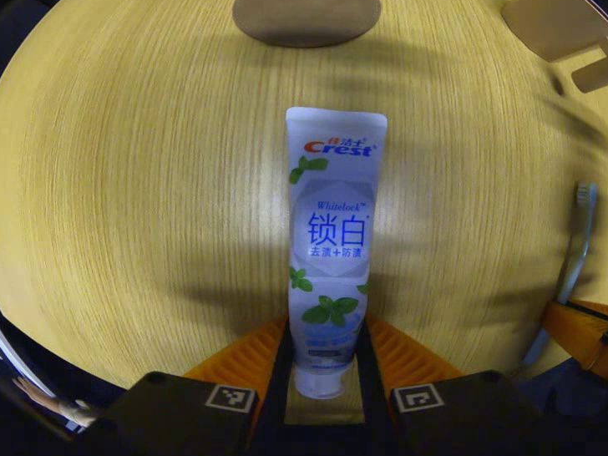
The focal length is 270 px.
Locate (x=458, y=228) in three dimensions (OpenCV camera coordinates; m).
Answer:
(0.087, 0.001, 0.132)

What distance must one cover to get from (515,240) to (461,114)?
9.9 centimetres

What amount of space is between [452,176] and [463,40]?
3.93 inches

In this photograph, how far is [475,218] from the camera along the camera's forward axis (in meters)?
0.13

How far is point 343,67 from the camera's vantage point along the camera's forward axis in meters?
0.11

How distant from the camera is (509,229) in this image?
0.430 feet

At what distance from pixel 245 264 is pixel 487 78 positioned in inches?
7.45

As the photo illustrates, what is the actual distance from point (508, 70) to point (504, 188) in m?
0.09

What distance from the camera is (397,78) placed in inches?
4.35

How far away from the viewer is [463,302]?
0.477 feet

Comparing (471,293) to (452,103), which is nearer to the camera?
(452,103)

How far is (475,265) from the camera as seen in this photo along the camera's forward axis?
0.454 ft

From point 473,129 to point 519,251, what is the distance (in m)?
0.10

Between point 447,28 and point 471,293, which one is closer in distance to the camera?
point 447,28

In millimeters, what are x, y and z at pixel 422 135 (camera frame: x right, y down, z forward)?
(61, -54, 119)

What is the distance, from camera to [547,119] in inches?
4.17

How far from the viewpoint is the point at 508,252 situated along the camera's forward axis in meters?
0.14

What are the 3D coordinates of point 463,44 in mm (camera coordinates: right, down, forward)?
(91, -122, 98)

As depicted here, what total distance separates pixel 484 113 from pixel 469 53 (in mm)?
44

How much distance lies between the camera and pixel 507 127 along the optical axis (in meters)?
0.11
